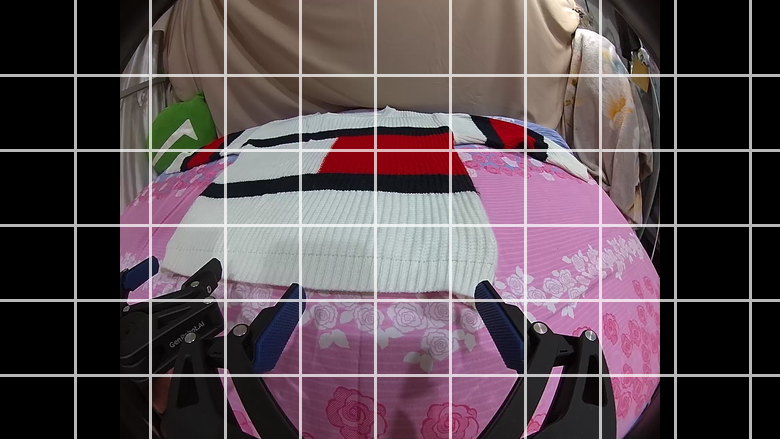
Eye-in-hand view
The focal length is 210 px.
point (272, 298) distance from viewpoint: 6.5 inches.
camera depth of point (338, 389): 4.4 inches.
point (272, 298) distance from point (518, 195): 14.3 inches.
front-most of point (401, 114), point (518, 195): Point (518, 195).
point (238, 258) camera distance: 7.4 inches.
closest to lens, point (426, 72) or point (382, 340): Point (382, 340).
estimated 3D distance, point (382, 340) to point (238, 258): 7.0 inches.
